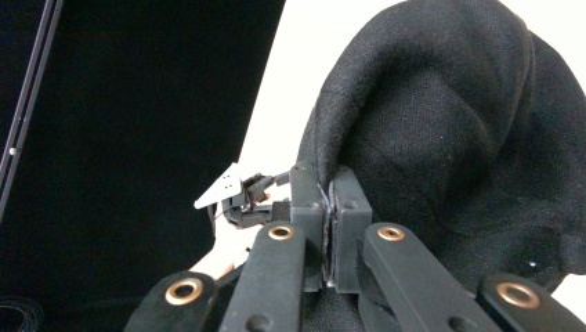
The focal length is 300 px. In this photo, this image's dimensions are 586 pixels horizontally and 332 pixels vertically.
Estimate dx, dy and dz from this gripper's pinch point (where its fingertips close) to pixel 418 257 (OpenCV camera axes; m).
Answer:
(0.018, 0.013, -0.049)

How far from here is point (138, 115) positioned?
1.079 m

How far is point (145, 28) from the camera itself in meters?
1.009

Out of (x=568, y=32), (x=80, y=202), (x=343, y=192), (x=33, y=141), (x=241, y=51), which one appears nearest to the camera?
(x=343, y=192)

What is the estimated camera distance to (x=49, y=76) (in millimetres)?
899

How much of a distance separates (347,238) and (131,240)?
1.340m

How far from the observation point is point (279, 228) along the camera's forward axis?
75mm

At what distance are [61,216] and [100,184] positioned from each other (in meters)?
0.160

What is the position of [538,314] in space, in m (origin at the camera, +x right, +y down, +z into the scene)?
(0.041, 0.025, 0.050)

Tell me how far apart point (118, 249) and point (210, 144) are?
0.556 metres

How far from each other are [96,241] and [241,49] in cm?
93.4

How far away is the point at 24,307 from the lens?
41.18 inches

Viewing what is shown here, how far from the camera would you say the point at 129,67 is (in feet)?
3.329

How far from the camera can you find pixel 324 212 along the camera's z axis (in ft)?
0.271

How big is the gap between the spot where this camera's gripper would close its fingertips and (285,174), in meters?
0.424

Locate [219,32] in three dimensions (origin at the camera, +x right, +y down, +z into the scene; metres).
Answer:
(-0.280, -0.508, 1.143)

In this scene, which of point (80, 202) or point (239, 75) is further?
point (239, 75)

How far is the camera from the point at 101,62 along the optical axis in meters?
0.968

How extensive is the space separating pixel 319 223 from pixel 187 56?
1177mm

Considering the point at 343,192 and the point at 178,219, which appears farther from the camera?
the point at 178,219

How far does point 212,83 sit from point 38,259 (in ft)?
2.884

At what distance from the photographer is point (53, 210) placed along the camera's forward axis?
1.019m

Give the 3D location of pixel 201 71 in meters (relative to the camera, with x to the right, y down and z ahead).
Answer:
(-0.351, -0.362, 1.151)

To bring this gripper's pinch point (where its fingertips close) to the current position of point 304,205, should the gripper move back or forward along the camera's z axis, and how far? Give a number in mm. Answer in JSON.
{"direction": "back", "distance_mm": 29}

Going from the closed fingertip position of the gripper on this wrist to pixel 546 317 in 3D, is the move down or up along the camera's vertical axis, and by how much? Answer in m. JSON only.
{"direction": "down", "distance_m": 0.018}

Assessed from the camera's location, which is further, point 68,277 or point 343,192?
point 68,277

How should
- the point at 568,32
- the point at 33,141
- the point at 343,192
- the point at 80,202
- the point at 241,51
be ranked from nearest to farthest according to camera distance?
the point at 343,192 < the point at 568,32 < the point at 33,141 < the point at 80,202 < the point at 241,51
